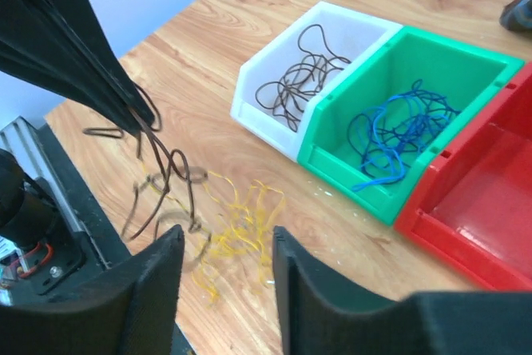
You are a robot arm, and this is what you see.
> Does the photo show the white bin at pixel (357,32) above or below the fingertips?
Above
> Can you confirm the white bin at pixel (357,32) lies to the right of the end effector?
Yes
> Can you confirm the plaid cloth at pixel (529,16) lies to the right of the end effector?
Yes
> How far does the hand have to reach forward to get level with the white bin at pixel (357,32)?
33.0 centimetres
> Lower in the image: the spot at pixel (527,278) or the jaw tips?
The spot at pixel (527,278)
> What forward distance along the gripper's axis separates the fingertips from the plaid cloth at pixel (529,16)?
30.8 centimetres
